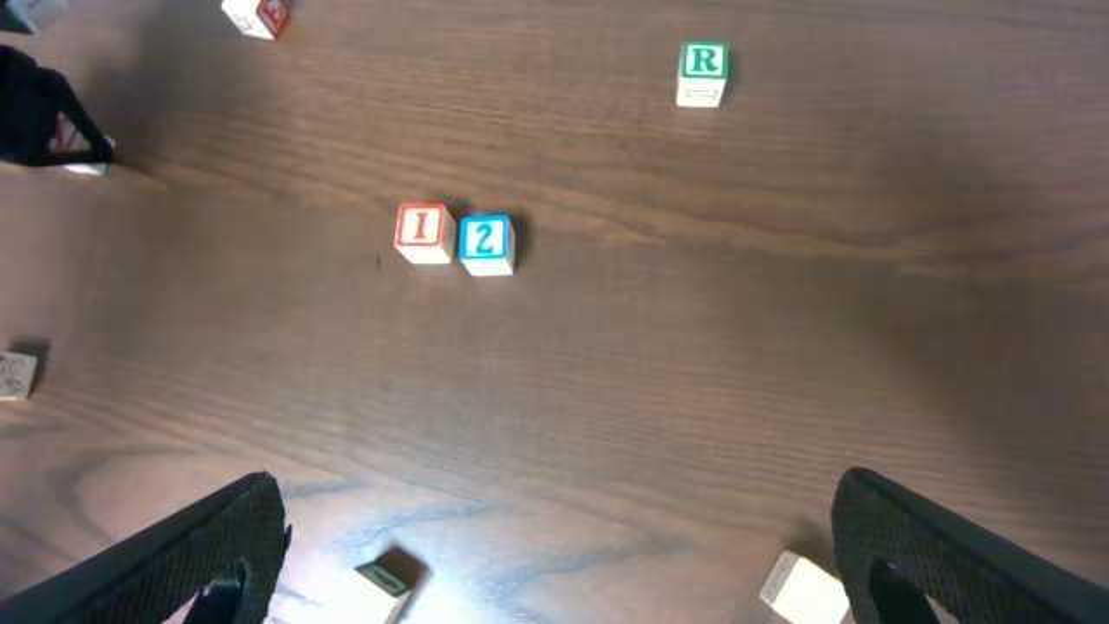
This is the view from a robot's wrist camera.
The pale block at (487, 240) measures thirty-five millimetres across.
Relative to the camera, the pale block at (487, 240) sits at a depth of three hundred fifty-one millimetres.
